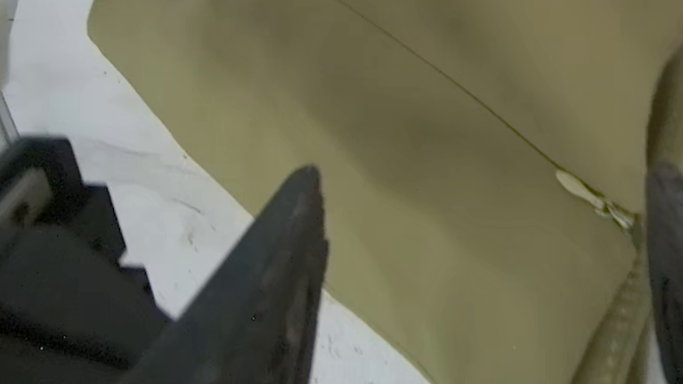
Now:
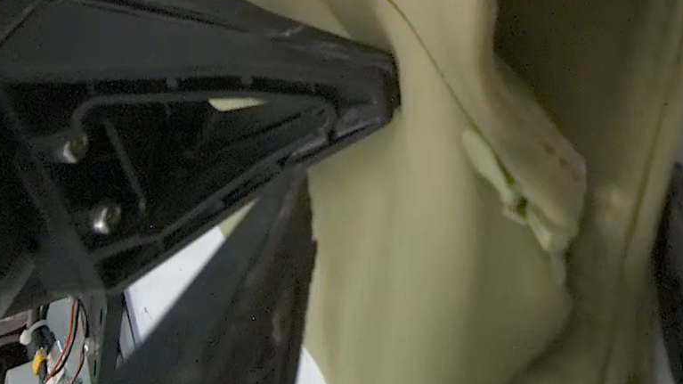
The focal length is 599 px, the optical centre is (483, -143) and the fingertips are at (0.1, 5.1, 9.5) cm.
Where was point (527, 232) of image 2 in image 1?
[613, 221]
